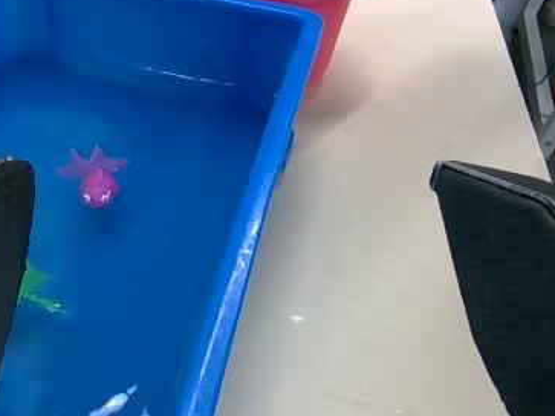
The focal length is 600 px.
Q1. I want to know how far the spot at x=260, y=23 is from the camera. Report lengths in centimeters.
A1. It's about 32.8 centimeters away.

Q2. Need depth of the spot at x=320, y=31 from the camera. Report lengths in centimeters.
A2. Estimated at 31.4 centimeters.

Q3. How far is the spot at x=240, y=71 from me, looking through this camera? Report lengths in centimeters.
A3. About 34.3 centimeters.

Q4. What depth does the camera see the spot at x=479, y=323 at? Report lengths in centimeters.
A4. Around 9.4 centimeters.

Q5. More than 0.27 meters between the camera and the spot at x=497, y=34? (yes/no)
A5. yes

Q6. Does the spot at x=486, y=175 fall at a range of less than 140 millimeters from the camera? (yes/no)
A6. yes

